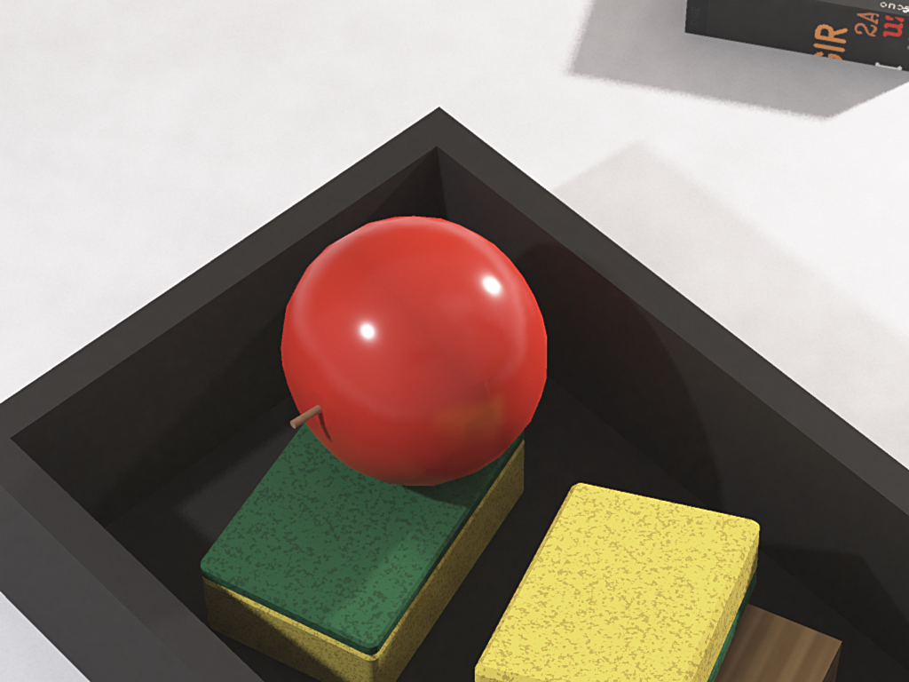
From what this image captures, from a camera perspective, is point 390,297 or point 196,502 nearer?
point 390,297

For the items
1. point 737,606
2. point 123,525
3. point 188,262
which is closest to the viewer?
point 737,606

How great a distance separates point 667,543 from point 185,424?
176 mm

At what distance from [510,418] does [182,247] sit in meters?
0.200

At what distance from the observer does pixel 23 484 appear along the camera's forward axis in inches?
32.64

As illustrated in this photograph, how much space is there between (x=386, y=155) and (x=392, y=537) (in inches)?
5.18

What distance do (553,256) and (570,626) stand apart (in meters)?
0.152

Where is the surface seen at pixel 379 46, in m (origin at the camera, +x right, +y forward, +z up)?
(-0.028, 1.049, 0.111)

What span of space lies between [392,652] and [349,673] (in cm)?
1.5

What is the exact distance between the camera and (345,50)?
3.438 ft

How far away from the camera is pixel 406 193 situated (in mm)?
917

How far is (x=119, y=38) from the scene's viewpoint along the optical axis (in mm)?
1053

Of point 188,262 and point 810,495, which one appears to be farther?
point 188,262

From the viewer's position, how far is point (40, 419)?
846mm

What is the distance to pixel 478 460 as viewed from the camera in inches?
32.96

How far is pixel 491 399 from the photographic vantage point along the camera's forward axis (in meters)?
0.822

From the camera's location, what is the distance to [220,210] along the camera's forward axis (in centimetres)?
99.8

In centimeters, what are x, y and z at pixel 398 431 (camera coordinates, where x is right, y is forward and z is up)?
(-1.7, 82.0, -2.6)

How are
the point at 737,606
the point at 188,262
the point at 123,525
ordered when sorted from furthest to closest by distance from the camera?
1. the point at 188,262
2. the point at 123,525
3. the point at 737,606

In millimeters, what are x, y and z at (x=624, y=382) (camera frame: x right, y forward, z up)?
(55, 905, -13)

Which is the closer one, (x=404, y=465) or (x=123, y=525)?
(x=404, y=465)

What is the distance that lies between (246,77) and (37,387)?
224 mm

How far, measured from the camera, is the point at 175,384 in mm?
887
